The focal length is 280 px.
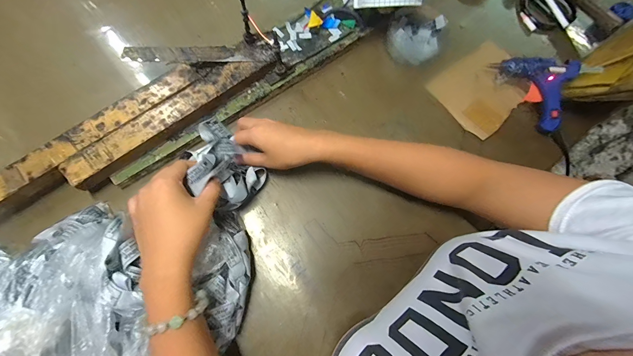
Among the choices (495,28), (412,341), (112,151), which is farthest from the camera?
(495,28)

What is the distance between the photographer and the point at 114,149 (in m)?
0.364

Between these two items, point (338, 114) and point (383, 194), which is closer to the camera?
point (383, 194)

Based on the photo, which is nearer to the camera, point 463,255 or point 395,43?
point 463,255

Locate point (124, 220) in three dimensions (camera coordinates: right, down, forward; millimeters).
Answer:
(-197, 44, 287)

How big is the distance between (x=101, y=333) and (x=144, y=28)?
1.569 ft

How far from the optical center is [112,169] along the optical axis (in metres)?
0.372

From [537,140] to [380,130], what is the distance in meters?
0.251

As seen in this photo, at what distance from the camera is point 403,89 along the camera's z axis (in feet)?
1.518

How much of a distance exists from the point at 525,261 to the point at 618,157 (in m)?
0.390

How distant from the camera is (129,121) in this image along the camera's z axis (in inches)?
14.82

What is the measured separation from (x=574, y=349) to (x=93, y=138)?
507 mm

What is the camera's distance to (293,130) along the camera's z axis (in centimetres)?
35.2

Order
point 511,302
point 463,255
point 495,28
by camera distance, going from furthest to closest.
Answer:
point 495,28, point 463,255, point 511,302

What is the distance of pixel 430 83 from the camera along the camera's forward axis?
0.465m

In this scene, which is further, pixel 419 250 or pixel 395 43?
pixel 395 43

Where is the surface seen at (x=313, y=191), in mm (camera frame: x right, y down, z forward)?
(-4, 20, 402)

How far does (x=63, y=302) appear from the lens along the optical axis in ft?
0.773

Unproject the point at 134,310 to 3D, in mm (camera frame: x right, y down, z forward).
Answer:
(-171, 124, 262)

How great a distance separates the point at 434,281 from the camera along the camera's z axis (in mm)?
256

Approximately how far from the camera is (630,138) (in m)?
0.430

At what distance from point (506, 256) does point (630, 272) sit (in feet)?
0.220

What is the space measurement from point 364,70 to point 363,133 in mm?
113
